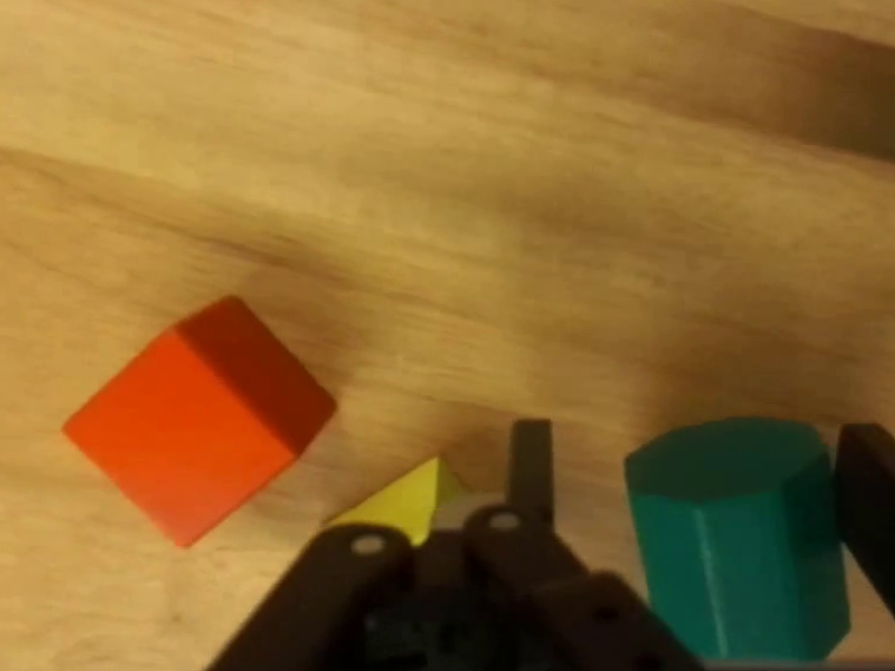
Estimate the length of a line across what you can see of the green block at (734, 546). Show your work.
Actual size ≈ 3.6 cm
Edges: (641, 561), (836, 530)
Size in pixels = sqrt((836 - 641)^2 + (561 - 530)^2) = 197 px
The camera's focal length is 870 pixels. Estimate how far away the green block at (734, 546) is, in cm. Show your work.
Depth = focal length * actual size / size in pixels = 870 * 3.6 / 197 = 15.9 cm
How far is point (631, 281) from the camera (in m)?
0.17
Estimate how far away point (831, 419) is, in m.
0.18
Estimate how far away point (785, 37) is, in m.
0.16
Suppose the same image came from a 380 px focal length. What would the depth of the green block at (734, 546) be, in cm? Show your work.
Depth = focal length * actual size / size in pixels = 380 * 3.6 / 197 = 6.9 cm
